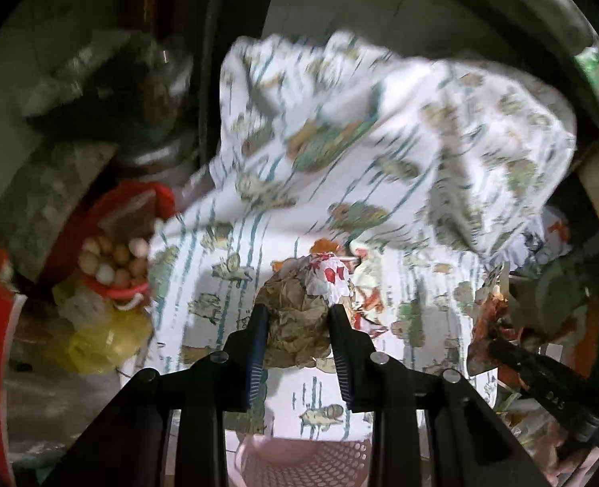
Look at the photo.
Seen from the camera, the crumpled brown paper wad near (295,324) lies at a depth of 4.5 in.
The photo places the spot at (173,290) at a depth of 10.6 in.
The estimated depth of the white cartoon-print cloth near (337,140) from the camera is 7.0 in.
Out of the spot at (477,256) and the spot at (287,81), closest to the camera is the spot at (287,81).
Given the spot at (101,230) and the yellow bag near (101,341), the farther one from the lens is the spot at (101,230).
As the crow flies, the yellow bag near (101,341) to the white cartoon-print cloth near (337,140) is 17.6 in.
